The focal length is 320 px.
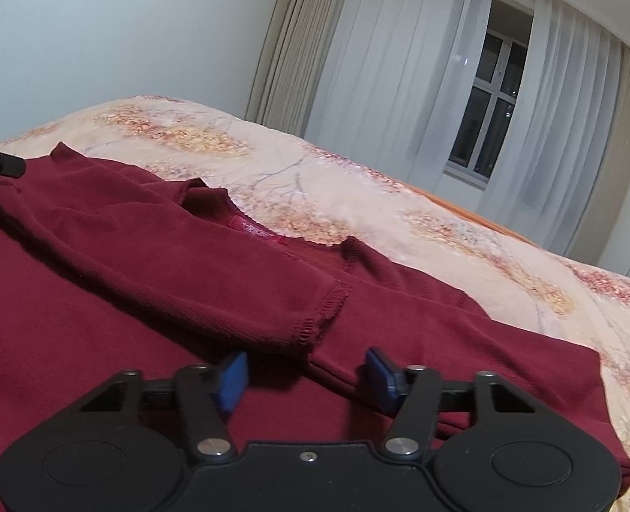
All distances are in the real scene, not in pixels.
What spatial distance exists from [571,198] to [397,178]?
147.2 centimetres

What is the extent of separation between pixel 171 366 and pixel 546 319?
1.078ft

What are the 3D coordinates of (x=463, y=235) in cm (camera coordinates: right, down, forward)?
(20.4, -3.0, 40.7)

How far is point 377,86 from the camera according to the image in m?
2.171

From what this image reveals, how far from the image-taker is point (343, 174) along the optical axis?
46.0 cm

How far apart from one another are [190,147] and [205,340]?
0.340 metres

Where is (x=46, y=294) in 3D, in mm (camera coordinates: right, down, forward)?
(-149, 18, 130)

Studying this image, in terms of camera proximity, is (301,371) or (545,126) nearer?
(301,371)

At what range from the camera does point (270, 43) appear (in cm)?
220.5

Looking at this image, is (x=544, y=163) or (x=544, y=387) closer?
(x=544, y=387)

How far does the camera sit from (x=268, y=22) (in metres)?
2.097

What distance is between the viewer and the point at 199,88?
1832 mm

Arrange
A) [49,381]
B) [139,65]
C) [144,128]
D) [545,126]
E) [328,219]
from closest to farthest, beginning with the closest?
[49,381] < [328,219] < [144,128] < [139,65] < [545,126]

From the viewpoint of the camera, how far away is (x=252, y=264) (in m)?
0.199

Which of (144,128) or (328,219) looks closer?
(328,219)

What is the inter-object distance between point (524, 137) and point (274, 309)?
2.542 metres

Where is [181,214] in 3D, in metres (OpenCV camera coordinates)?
(-0.101, -0.032, 0.229)

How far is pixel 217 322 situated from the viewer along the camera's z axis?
146 mm

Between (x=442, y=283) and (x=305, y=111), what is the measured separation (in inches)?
95.73

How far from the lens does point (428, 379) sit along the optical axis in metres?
0.089

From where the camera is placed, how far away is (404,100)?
214.8 cm

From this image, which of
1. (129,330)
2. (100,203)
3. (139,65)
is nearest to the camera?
(129,330)

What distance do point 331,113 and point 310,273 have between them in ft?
8.024
